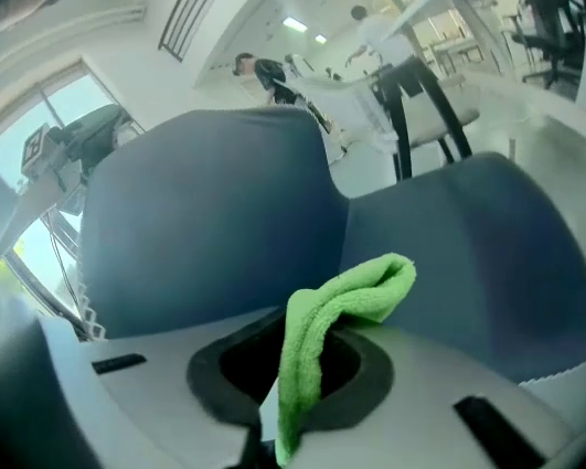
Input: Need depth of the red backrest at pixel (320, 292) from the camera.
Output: Red backrest not visible.
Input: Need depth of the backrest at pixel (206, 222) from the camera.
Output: 0.229m.
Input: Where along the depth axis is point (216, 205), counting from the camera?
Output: 0.238m.
